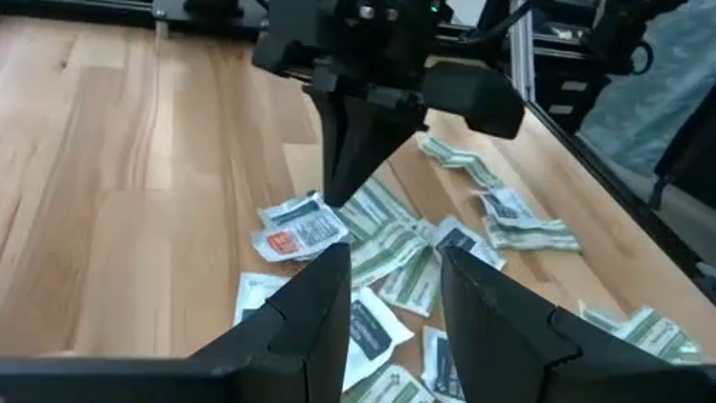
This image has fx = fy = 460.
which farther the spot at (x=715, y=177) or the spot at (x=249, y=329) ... The spot at (x=715, y=177).
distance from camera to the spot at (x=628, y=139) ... 89.4 inches.
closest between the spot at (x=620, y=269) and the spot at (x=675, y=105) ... The spot at (x=620, y=269).
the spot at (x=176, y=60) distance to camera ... 17.8 inches.
